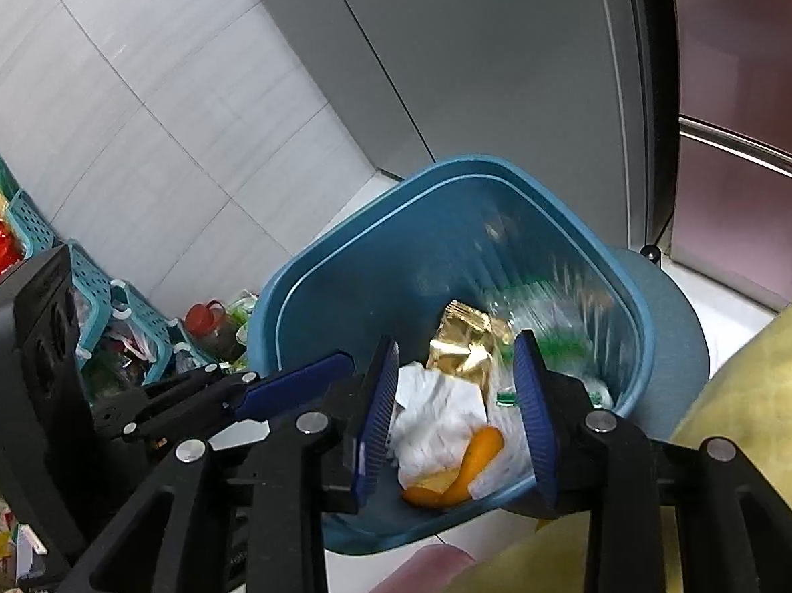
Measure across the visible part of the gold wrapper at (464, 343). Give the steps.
True size ≈ 5.3 cm
Opposite edges: (437, 331), (497, 359)
Size in the image = √((497 - 437)² + (359 - 331)²) = 66 px
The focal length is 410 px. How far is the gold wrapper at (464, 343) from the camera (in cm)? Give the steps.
Depth = focal length · true size / size in the image = 410 · 5.3 / 66 = 32.9 cm
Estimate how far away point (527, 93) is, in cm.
57.3
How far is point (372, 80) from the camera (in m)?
0.86
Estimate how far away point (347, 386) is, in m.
0.09
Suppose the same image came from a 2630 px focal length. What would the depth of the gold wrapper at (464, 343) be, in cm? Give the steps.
Depth = focal length · true size / size in the image = 2630 · 5.3 / 66 = 211.2 cm
